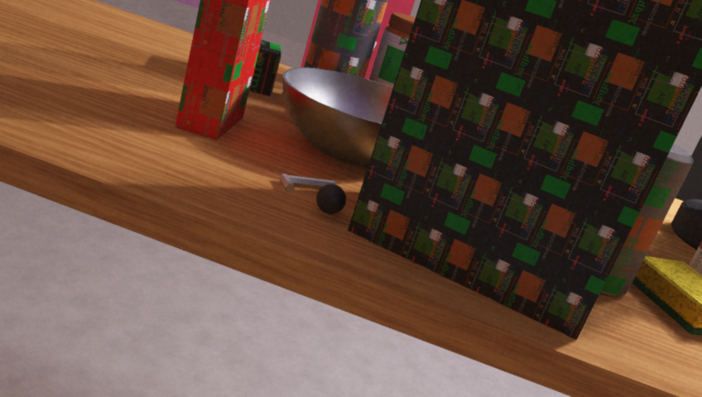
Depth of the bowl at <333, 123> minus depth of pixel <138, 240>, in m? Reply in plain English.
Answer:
Something like -1.331 metres.
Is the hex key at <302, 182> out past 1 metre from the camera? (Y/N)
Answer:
N
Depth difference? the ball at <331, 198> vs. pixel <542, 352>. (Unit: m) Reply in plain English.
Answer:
Depth difference is 0.086 metres.
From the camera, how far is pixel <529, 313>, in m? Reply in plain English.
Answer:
Depth: 0.508 metres.
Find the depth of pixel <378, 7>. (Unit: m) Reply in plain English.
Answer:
It's roughly 0.794 metres from the lens.
